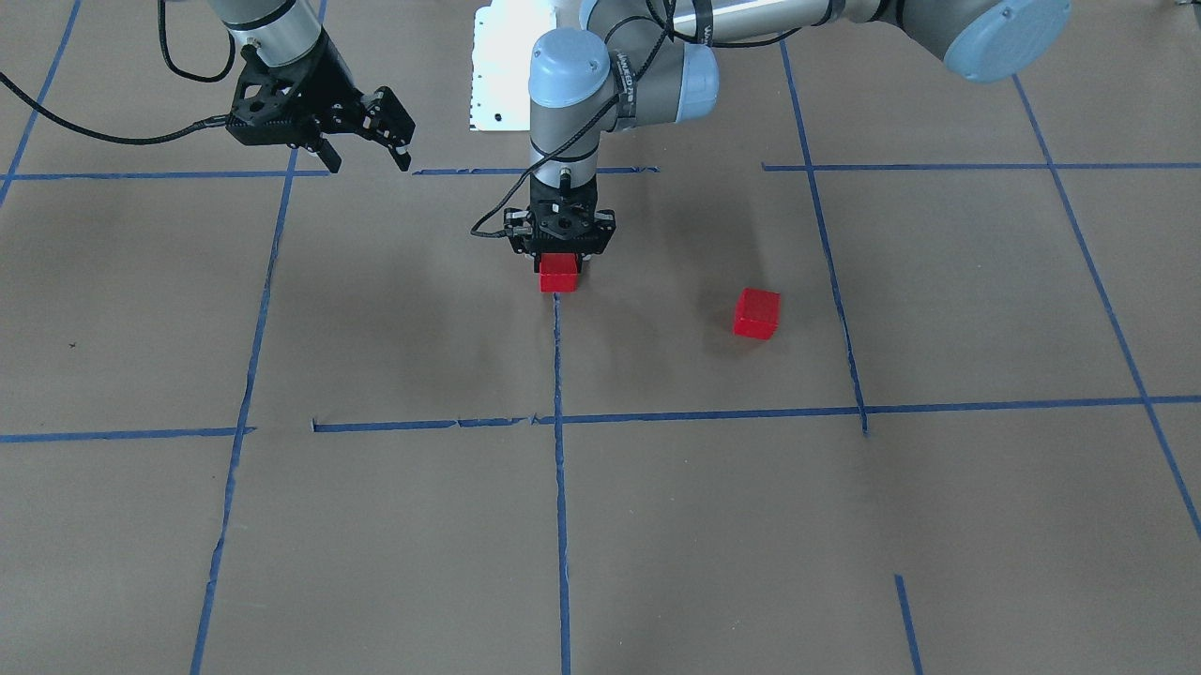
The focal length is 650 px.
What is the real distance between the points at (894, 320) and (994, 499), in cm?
26.4
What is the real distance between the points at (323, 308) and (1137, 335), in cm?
114.6
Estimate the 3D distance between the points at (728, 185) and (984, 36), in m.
0.39
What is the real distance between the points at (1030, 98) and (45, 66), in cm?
162.4
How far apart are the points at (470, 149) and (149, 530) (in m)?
0.66
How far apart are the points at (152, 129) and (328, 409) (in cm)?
55.7
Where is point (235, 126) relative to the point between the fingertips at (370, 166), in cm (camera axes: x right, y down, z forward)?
-6.4, 0.8, -16.7
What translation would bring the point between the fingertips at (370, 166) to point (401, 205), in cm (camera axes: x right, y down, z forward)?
-2.6, 0.4, 20.0
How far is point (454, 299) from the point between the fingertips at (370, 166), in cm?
21.2
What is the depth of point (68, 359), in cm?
84.1
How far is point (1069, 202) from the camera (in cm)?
101.6
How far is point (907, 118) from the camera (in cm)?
106.9
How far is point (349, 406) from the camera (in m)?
0.83
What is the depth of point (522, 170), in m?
1.00
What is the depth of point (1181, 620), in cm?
76.8
